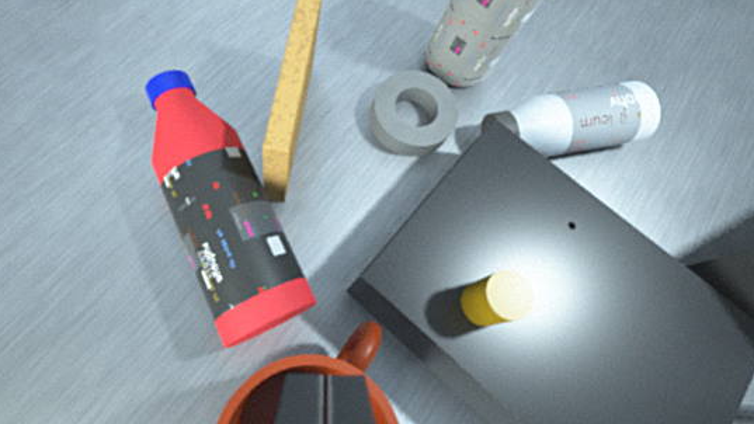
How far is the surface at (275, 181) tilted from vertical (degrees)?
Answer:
0
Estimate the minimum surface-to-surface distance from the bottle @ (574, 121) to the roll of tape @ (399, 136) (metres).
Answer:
0.018
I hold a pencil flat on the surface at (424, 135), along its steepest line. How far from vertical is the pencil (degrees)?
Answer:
90
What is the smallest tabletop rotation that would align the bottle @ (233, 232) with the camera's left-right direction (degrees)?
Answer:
62
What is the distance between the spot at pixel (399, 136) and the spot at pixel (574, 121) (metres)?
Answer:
0.119
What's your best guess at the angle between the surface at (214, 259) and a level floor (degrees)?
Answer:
33
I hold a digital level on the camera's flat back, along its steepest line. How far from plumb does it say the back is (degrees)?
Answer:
70
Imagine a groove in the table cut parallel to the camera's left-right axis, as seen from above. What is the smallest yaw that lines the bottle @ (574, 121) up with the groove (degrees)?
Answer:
14
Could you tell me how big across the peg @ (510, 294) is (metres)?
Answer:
0.024
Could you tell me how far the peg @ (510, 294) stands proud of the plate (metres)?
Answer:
0.034
